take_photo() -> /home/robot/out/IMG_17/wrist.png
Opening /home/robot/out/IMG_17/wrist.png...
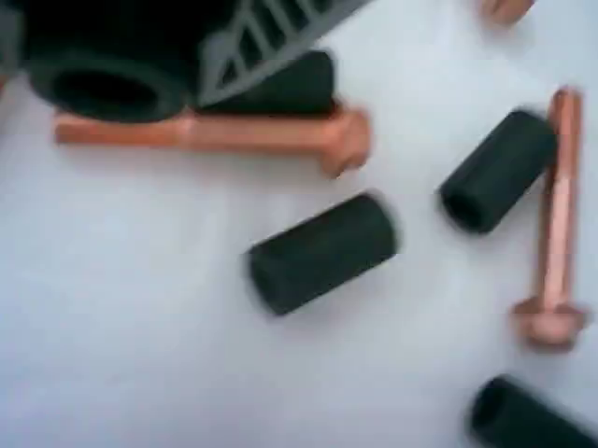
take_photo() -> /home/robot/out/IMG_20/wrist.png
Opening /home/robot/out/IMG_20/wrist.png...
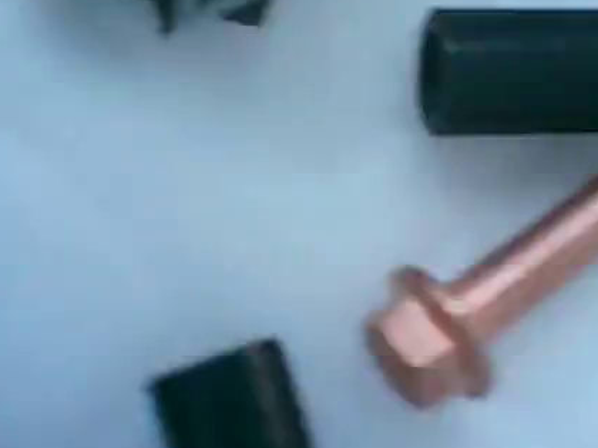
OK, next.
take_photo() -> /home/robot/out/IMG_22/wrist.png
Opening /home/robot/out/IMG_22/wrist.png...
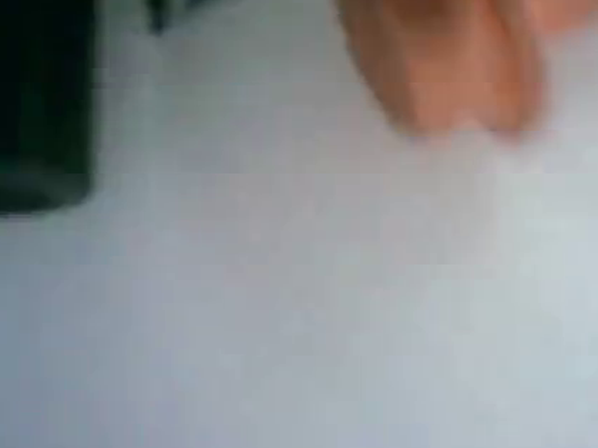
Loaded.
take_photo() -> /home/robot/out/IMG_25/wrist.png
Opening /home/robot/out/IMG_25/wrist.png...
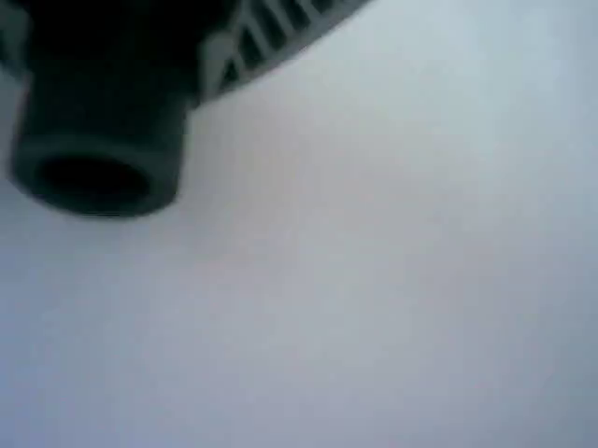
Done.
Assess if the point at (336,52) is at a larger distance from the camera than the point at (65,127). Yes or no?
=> Yes.
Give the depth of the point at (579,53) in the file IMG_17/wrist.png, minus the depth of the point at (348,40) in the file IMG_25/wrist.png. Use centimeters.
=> 7.4
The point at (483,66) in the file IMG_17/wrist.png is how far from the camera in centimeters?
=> 18.0
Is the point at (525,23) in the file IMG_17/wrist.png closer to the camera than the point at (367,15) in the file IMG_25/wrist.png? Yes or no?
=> No.
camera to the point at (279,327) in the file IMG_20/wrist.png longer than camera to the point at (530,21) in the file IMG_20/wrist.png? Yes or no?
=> Yes.
